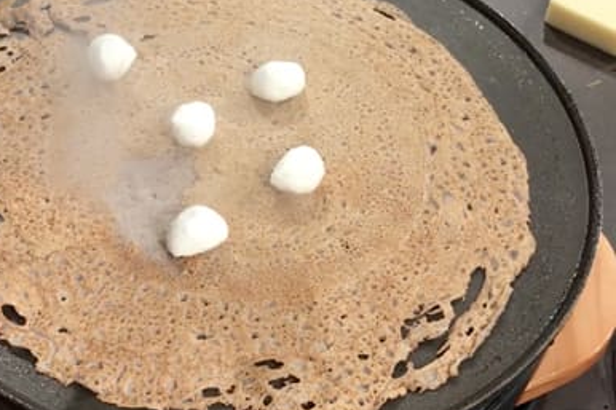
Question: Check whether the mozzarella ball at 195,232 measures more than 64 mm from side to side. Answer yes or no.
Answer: no

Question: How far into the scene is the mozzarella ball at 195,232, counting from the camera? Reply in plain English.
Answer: Relative to the camera, the mozzarella ball at 195,232 sits at a depth of 28.3 in.

